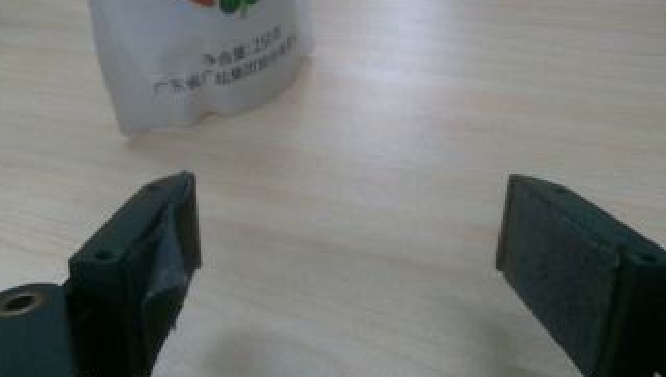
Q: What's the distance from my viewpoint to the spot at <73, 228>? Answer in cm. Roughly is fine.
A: 14
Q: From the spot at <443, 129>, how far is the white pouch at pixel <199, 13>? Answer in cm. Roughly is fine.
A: 9
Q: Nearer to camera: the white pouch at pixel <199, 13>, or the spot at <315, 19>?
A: white pouch at pixel <199, 13>
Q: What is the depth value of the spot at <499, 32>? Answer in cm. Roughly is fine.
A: 22
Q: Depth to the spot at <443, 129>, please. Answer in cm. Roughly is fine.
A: 17
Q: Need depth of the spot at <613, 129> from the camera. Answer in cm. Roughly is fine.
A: 16
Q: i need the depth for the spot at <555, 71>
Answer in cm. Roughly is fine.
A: 19
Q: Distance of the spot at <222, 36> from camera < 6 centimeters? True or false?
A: false
